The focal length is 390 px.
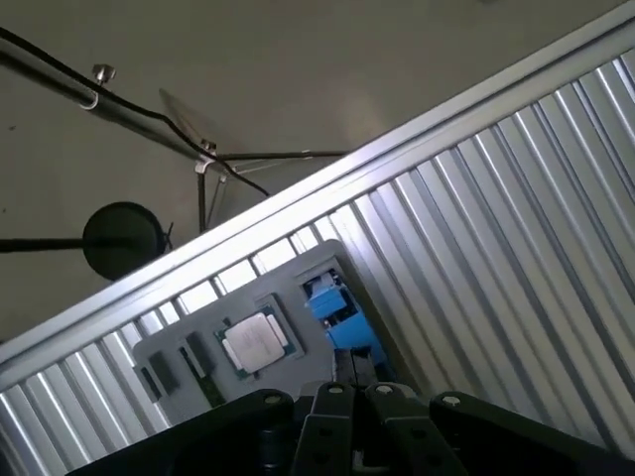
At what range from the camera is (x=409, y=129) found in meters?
0.347

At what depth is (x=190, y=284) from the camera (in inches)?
13.60

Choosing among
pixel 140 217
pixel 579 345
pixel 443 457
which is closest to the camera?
pixel 443 457

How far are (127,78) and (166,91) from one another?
4.88 inches

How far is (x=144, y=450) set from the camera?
85 mm

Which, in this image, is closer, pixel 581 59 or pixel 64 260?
pixel 581 59

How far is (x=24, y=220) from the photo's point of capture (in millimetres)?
1145

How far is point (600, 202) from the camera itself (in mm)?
341

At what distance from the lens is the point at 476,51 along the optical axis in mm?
1136

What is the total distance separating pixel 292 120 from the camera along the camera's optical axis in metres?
1.142

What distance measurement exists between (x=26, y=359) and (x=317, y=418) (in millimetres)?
370

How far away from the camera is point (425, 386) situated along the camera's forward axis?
1.122ft

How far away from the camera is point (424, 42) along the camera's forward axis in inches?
44.86

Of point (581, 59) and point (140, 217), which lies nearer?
point (581, 59)

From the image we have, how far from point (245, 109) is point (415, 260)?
94.3cm

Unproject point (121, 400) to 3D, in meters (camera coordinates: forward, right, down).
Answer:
(0.346, -0.174, 0.139)

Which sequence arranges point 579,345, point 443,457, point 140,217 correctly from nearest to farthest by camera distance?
point 443,457 < point 579,345 < point 140,217

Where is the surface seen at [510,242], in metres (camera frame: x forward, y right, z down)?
(0.343, 0.170, -0.001)

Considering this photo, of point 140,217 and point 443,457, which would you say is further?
point 140,217

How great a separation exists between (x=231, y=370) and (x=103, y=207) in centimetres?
95.5

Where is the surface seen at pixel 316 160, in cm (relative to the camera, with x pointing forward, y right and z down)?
(112.3, -0.3, -23.8)

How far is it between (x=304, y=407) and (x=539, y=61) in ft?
1.205

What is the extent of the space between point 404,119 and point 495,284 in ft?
2.957
